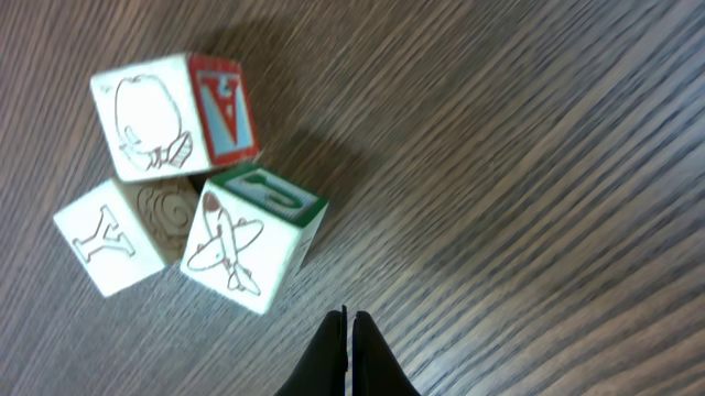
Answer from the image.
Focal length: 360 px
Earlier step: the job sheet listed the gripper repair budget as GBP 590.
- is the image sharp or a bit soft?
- It's a bit soft, with fine detail on the blocks and surface looking slightly blurred.
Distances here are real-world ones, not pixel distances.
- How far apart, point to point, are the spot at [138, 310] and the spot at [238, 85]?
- 10.8 cm
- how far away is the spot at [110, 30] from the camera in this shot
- 12.1 cm
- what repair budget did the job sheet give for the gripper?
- The job sheet gave a gripper repair budget of GBP 590.
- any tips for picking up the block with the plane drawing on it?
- Close the jaws on two opposite side faces and lift it straight up so it doesn't knock the blocks next to it.
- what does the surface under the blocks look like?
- brown with dark wood-grain streaks
